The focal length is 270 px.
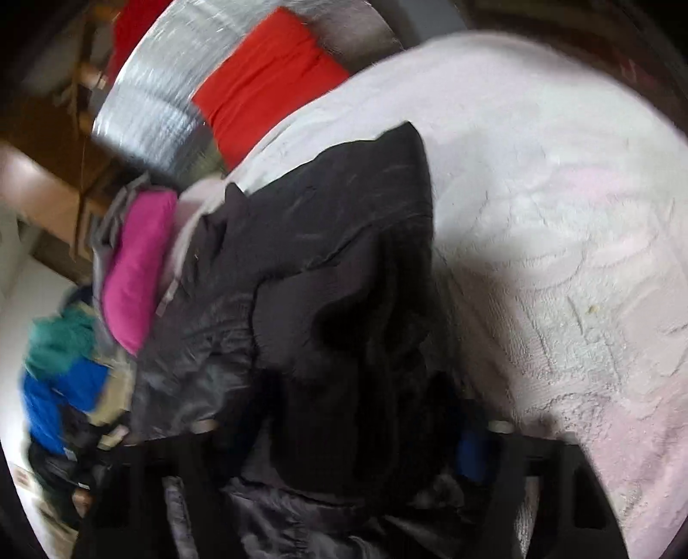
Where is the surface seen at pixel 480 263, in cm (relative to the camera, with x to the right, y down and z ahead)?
(6.3, -1.9, 11.3)

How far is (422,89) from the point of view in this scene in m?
0.20

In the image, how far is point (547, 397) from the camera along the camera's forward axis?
0.08m

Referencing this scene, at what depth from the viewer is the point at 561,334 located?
0.08 meters

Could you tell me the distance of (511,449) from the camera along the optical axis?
0.186 ft

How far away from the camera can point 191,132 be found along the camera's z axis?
0.66 meters

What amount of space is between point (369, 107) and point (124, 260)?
0.54 meters

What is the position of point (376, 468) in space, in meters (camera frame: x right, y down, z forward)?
(0.010, 0.058, 0.080)

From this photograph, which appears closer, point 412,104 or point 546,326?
point 546,326

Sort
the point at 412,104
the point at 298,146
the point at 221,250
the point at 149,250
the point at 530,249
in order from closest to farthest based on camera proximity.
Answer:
1. the point at 530,249
2. the point at 412,104
3. the point at 221,250
4. the point at 298,146
5. the point at 149,250

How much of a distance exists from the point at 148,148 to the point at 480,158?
109.4cm

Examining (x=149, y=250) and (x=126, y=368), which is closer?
(x=149, y=250)

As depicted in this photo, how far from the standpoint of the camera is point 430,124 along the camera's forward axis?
0.560ft

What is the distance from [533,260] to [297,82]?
0.62 meters

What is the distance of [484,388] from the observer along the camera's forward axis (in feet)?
0.31

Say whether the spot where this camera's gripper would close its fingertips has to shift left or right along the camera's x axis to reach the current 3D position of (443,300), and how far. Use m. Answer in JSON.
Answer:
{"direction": "right", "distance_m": 0.043}

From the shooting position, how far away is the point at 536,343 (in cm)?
8.6

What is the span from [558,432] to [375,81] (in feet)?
1.42

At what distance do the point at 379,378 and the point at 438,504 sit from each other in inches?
2.36

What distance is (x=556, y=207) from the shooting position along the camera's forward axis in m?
0.10

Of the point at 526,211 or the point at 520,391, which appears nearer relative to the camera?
the point at 520,391

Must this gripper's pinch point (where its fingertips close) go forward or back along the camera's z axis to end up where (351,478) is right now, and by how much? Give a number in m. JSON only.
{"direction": "back", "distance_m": 0.051}

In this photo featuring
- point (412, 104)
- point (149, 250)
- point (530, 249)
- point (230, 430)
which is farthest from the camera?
point (149, 250)

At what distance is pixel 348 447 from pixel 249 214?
0.24 metres

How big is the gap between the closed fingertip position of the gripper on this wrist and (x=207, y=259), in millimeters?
239

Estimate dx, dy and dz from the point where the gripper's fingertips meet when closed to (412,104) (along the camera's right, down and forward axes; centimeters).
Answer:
(6.1, -23.0, 6.9)

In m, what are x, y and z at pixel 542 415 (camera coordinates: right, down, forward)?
(0.074, 0.043, 0.074)
